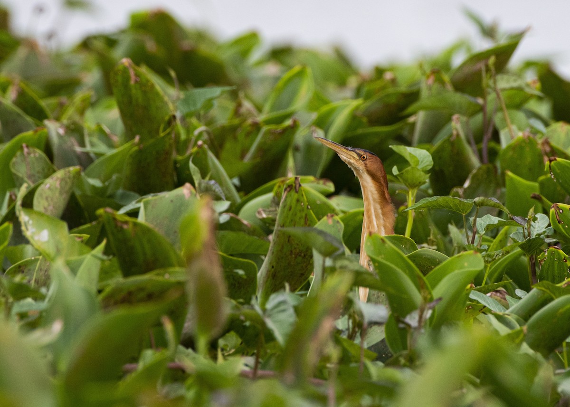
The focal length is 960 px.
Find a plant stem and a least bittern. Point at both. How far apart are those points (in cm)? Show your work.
Plant stem: pixel (501, 101), depth ≈ 106.8 cm
Least bittern: pixel (369, 196), depth ≈ 98.0 cm
Gap across the image ≈ 18.8 cm
Depth gap = 106.8 - 98.0 = 8.8 cm
Straight-line distance = sqrt(gap across the image^2 + depth gap^2) = sqrt(18.8^2 + 8.8^2) = 20.8 cm
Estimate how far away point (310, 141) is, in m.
1.12
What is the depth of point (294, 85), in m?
1.24
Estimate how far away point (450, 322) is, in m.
0.80
